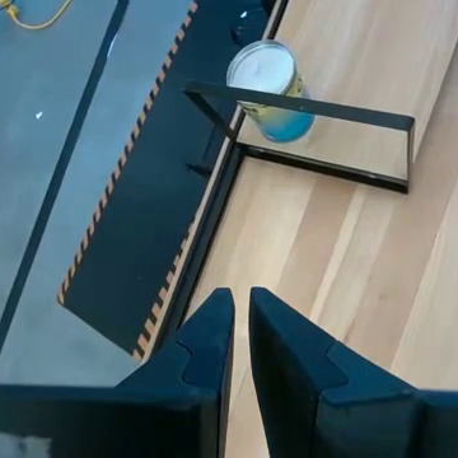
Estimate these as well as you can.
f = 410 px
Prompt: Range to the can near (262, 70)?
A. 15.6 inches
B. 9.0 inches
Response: A.

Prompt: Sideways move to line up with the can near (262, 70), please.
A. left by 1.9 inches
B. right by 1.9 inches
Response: B.

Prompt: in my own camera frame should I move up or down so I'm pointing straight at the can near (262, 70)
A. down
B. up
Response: B.

